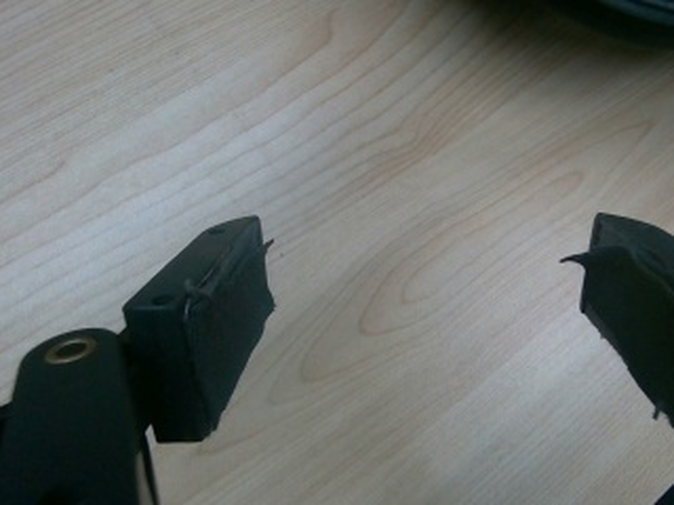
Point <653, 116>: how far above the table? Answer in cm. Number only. 0.0
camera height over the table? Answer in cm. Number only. 19.1
